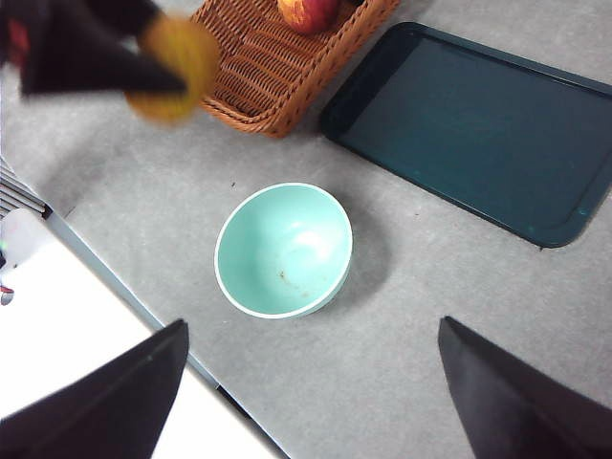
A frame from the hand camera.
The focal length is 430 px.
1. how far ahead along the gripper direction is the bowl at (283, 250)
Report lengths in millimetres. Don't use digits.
Two hundred seventy-one millimetres.
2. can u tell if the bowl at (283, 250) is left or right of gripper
Left.
